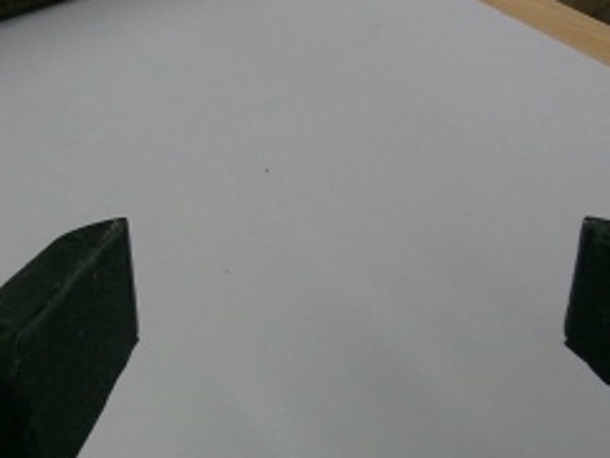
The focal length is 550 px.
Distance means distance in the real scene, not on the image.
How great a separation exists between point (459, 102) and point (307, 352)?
8.04 inches

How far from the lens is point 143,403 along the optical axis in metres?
0.220

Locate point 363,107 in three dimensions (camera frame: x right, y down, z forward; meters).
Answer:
(0.037, -0.077, 0.346)

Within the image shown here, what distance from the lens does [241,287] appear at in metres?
0.257

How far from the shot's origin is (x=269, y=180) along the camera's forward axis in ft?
0.988

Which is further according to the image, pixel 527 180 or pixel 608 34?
pixel 608 34

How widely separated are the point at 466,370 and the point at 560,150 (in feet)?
0.543

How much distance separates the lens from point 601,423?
22.4 centimetres

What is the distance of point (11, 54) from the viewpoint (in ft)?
1.187

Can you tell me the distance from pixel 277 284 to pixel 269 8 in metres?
0.249

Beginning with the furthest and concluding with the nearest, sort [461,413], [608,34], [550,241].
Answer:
[608,34]
[550,241]
[461,413]

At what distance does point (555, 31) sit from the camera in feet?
1.481

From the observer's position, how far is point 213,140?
1.048ft

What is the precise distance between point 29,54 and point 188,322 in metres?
0.239

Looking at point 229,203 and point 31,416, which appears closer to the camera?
point 31,416

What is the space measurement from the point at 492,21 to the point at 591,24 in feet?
0.363

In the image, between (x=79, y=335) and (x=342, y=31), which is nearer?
(x=79, y=335)

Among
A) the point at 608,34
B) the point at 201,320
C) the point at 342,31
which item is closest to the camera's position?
the point at 201,320

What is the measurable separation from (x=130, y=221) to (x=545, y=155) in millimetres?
239

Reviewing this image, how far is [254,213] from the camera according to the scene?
0.286 m

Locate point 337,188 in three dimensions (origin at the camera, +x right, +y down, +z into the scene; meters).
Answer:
(0.018, -0.022, 0.300)

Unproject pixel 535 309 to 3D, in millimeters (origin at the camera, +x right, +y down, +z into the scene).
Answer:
(107, 37, 257)

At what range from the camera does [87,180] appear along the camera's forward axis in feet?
0.964
